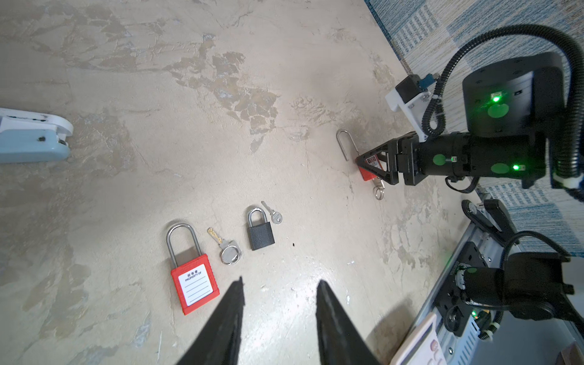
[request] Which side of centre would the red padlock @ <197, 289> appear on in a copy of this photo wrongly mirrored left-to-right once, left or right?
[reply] Right
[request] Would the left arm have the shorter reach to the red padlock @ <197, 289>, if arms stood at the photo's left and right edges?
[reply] Yes
